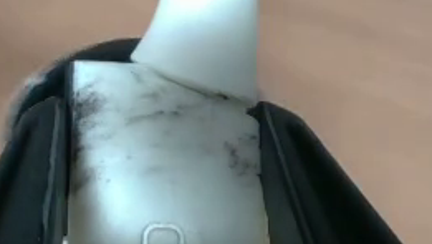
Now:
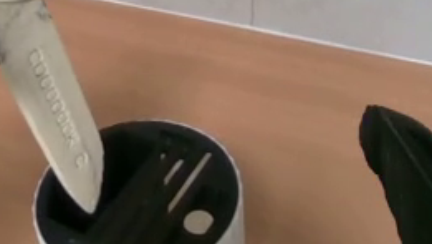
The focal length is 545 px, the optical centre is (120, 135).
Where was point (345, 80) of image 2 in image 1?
[360, 5]
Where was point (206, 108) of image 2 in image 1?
hidden
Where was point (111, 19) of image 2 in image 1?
out of view
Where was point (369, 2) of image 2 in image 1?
out of view
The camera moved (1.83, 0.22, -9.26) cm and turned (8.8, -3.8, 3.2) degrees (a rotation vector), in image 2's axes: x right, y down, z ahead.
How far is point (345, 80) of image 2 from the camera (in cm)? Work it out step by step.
In image 1: (360, 5)
Lens distortion: small
Corrected for the turn = (360, 5) rotated by (-8.8, 3.8, -3.2) degrees = (392, 74)
Disparity in x = 392 − 345 = 47 px
Pixels from centre = 392 − 120 = 272 px
Depth = (focal length × move right − pixels from centre × move ahead) / disparity = (545 × 1.83 − 272 × (-9.26)) / 47 = (997.35 − (-2518.72)) / 47 = 3516.07 / 47 = 74.8 cm
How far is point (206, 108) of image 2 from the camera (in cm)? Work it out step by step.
In image 1: hidden, so can't triangulate
Depth ≈ 75.2 cm
